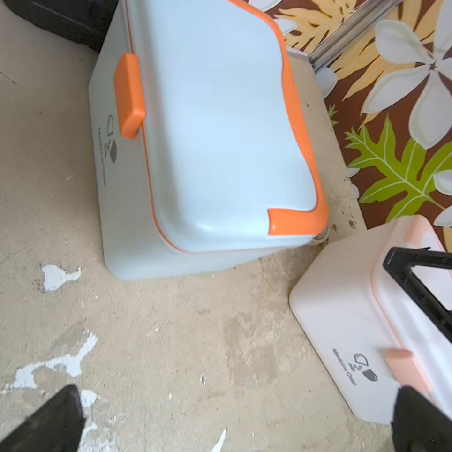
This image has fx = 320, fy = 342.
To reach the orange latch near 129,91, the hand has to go left.
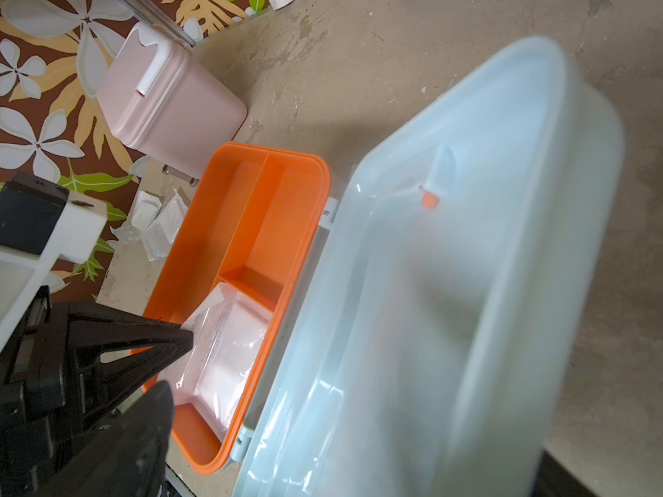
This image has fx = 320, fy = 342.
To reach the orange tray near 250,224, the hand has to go left.
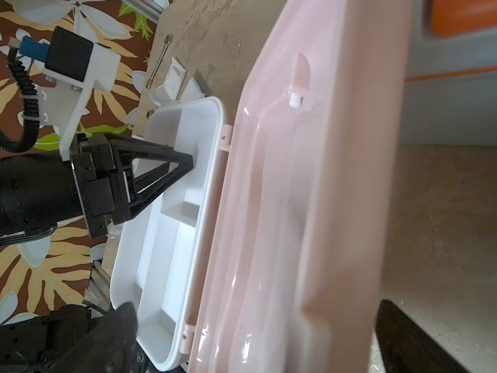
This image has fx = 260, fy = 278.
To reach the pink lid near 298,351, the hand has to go right.
